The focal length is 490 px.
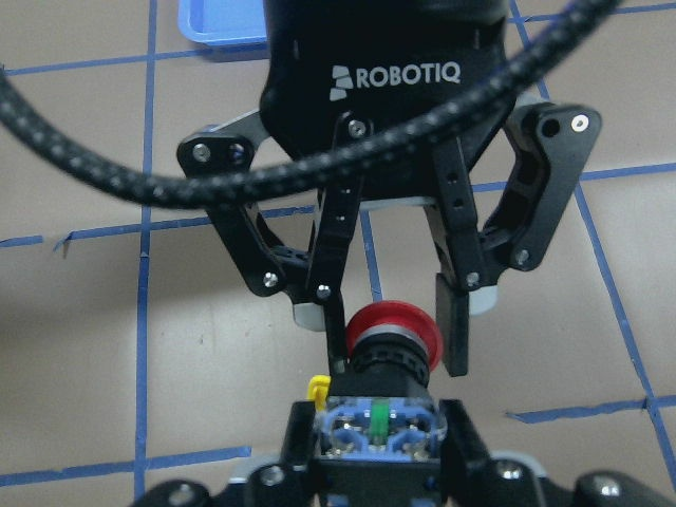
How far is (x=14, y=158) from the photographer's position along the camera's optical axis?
56.8cm

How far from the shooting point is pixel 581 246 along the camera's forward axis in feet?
1.68

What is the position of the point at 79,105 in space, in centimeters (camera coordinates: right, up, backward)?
(-32.3, 17.7, -59.5)

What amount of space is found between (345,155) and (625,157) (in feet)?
1.88

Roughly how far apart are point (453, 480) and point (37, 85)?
0.69m

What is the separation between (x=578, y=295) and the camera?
1.615 feet

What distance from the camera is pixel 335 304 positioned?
17.6 cm

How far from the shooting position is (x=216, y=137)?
0.510 feet

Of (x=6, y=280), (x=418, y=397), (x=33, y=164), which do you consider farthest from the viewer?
(x=33, y=164)

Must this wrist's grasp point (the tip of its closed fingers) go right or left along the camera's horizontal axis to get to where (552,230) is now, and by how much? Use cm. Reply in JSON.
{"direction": "right", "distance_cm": 6.3}

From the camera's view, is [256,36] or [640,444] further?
[256,36]

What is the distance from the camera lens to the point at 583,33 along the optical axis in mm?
79

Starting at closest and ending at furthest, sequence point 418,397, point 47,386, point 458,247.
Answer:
point 418,397
point 458,247
point 47,386

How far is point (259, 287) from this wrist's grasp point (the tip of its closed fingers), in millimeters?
64

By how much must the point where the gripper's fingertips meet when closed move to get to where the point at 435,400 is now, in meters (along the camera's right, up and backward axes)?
(0.075, -0.081, -0.296)

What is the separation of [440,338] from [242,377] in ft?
1.07

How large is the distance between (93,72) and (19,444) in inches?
17.21

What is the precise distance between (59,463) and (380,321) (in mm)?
414

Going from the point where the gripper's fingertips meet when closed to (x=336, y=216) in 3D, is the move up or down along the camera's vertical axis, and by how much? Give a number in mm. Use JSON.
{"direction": "up", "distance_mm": 71}

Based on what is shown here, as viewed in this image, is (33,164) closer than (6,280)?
No

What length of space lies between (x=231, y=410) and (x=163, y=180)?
40.7 centimetres

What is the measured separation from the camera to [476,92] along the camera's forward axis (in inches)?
3.20

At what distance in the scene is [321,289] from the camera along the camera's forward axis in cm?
17.4

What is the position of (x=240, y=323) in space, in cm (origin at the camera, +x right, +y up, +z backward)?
(-10.4, -7.4, -48.8)

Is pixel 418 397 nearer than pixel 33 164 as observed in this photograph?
Yes

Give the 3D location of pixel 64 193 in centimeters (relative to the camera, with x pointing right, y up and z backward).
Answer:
(-31.4, 6.4, -54.8)

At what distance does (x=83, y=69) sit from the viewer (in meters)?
0.62
